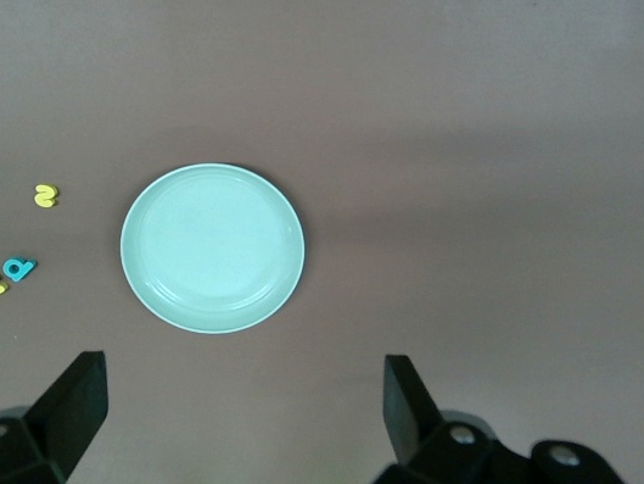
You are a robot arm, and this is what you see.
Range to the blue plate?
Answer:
~20.8 inches.
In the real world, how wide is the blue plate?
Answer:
~7.7 inches.
